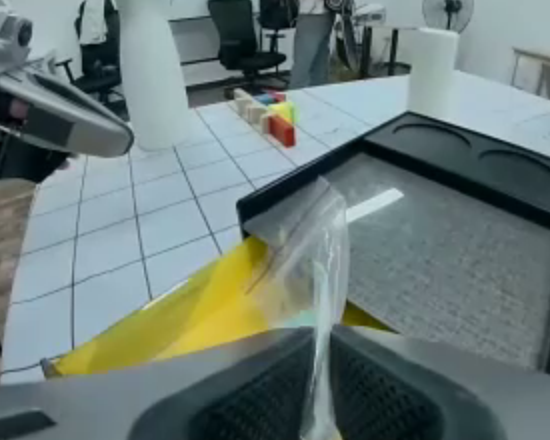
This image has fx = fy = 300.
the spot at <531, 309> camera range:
13.2 centimeters
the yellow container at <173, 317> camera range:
19.8 centimeters
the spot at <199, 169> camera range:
39.9 centimeters
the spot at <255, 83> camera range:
295.6 centimeters
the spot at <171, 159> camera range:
42.7 centimeters
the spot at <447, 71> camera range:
34.6 centimeters
